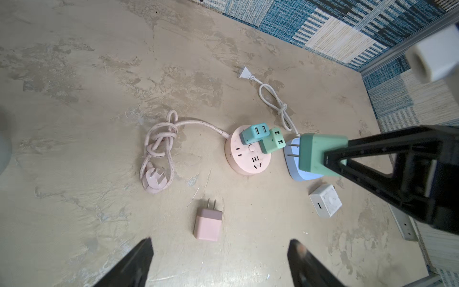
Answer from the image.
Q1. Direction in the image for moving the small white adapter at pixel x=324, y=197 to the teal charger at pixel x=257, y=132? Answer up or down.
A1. Up

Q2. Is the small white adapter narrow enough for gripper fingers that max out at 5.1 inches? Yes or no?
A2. Yes

